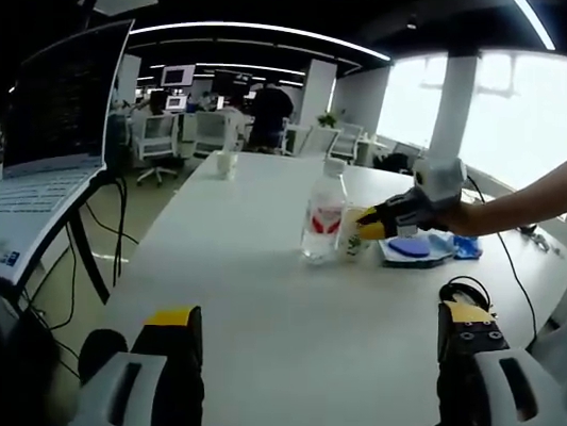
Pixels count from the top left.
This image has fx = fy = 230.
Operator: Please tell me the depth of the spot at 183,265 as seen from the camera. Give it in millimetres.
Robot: ~326 millimetres.
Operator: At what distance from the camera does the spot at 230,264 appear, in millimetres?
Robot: ~348 millimetres.
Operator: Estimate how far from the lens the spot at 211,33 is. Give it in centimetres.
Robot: ~378.5 centimetres.
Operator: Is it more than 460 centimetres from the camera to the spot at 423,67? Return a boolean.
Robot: False
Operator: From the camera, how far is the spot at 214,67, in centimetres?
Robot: ~490.3 centimetres.
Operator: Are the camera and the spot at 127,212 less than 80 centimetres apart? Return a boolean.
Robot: False
